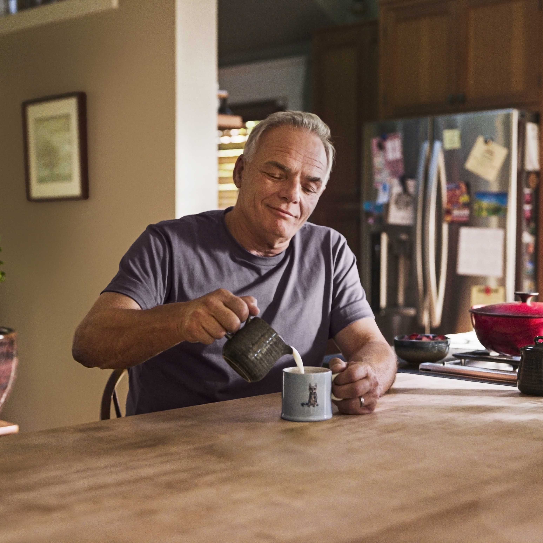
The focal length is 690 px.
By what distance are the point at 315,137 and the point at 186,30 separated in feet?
4.03

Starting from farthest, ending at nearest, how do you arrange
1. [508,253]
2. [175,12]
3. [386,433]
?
[508,253] > [175,12] > [386,433]

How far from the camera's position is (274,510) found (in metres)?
0.81

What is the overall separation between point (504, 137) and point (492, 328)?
6.75ft

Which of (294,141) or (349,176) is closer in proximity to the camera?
(294,141)

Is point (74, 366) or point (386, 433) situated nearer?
point (386, 433)

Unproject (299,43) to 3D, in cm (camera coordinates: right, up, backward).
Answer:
(22, 176, -537)

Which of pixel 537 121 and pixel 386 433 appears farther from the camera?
pixel 537 121

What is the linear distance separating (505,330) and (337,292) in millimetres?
444

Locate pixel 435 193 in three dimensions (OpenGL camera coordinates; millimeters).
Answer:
(884, 417, -3734)

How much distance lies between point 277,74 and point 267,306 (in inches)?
165

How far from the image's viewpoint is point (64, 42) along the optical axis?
307cm

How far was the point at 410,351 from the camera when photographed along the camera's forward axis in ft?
5.98

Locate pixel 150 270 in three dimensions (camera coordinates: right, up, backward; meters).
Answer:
(-0.28, 0.00, -1.63)

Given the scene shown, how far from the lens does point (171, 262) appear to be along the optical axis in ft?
5.52

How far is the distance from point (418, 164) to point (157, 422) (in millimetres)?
2874

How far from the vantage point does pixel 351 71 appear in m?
4.80

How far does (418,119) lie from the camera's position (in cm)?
379

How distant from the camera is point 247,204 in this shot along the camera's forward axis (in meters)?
1.75

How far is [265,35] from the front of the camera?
5.47 metres

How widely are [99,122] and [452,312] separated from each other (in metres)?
2.07

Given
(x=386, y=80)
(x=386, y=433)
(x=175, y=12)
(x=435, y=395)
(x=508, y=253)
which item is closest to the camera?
(x=386, y=433)

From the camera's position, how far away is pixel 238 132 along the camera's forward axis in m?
5.82
